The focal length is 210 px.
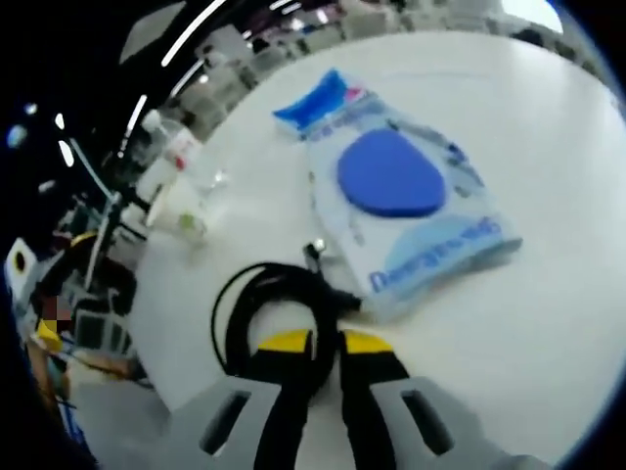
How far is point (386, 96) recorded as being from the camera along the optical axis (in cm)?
22.9

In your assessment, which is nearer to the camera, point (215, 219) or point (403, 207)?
point (403, 207)

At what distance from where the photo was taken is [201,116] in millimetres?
2261

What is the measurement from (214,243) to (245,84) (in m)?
3.274

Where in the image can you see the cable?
(240, 304)

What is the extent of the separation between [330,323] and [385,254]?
54mm

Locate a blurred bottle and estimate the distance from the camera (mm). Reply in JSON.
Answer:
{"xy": [171, 147], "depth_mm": 228}

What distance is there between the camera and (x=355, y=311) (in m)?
0.127

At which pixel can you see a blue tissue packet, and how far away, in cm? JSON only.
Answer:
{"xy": [323, 98], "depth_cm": 25.4}

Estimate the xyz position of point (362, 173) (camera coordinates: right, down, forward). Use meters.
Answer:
(0.032, -0.053, 0.160)

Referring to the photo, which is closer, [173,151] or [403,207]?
[403,207]

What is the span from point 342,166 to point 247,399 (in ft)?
0.575

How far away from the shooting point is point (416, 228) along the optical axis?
0.125 metres

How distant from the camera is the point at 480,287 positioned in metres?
0.097

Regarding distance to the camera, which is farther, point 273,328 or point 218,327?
point 218,327

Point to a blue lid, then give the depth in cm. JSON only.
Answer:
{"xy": [401, 181], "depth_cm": 14.1}

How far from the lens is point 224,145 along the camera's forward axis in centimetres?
40.9

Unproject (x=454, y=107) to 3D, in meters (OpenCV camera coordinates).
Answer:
(0.154, -0.154, 0.170)

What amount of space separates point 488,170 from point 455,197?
52mm

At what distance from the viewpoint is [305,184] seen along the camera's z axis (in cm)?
20.5

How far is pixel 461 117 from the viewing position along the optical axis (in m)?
0.160
